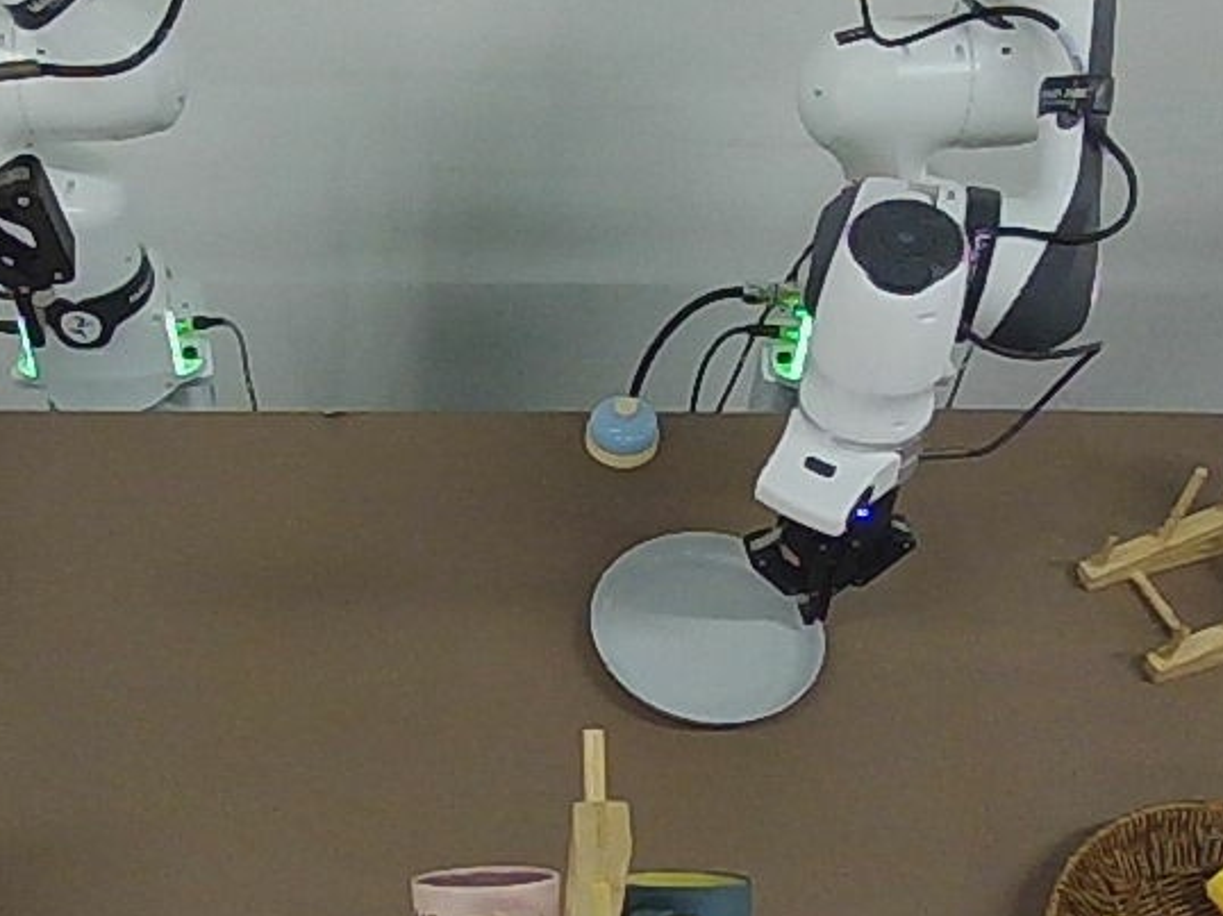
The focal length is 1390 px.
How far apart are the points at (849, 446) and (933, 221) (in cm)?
14.9
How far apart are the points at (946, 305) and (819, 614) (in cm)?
32.3
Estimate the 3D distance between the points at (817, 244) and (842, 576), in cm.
25.8
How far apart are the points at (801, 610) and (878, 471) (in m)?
0.202
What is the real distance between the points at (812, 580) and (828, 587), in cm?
1.8
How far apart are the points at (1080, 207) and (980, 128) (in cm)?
34.4
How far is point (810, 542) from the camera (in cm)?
102.3
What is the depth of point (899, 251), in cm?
82.1
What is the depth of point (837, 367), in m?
0.870
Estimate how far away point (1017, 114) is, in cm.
116.8
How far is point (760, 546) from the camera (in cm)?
103.4
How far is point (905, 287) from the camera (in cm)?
81.7
